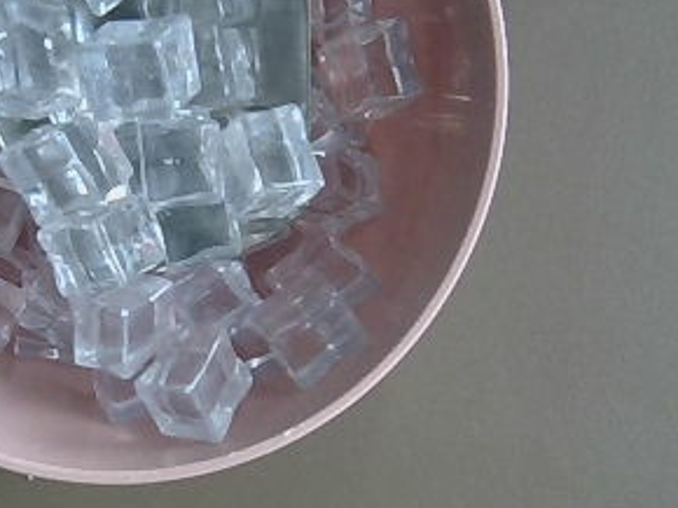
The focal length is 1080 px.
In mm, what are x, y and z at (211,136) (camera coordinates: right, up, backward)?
(-32, 30, -276)

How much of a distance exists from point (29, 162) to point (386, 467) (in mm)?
175

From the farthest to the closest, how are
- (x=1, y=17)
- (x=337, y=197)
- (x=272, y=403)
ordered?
(x=337, y=197)
(x=272, y=403)
(x=1, y=17)

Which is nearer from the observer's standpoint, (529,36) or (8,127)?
(8,127)

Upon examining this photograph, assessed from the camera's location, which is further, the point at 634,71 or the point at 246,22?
the point at 634,71

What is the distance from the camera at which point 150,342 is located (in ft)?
0.946

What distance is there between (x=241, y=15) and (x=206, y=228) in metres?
0.056

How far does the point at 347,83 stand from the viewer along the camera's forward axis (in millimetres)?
326

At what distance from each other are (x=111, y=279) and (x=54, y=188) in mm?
28

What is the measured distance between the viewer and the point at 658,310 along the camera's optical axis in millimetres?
401

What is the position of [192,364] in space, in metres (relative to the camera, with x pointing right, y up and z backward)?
(-0.039, -0.029, -0.285)

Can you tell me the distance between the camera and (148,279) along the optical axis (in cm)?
28.8

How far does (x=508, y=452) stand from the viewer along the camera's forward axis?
39.0 cm

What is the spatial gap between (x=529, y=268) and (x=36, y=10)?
0.198 meters

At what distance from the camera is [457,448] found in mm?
387

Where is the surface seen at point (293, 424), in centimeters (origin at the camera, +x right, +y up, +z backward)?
(-1.2, -4.4, -28.0)

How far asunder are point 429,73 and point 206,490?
15.8 cm

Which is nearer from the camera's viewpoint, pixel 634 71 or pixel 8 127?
pixel 8 127

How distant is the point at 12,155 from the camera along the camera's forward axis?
0.898ft

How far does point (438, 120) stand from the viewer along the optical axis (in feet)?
1.040

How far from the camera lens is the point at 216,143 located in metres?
0.277

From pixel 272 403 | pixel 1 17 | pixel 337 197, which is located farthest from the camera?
pixel 337 197
